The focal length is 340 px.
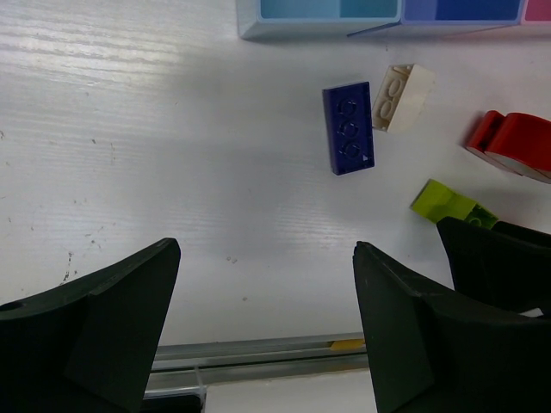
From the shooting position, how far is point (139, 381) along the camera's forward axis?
10.8 cm

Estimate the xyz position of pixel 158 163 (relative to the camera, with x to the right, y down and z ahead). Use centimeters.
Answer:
(-8.1, -3.2, 23.5)

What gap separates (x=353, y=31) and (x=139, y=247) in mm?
209

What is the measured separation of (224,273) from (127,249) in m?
0.077

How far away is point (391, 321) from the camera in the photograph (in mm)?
97

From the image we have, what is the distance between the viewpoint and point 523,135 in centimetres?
23.9

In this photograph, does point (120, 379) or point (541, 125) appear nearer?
point (120, 379)

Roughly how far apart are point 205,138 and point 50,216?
119mm

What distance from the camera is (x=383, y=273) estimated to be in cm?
10.5

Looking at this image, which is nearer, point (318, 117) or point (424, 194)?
point (318, 117)

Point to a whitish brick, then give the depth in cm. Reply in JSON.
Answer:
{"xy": [403, 95], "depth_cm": 22.8}

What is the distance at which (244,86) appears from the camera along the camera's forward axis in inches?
9.07

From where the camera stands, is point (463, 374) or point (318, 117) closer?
point (463, 374)

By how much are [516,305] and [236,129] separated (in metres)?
0.211

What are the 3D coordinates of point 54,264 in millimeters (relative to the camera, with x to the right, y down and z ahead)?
(-160, 40, 243)

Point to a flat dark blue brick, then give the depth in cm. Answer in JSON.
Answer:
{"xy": [348, 127], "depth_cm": 24.9}

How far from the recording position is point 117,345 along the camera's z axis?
93mm

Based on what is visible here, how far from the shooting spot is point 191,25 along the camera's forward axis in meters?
0.210

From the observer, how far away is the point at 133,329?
0.104m
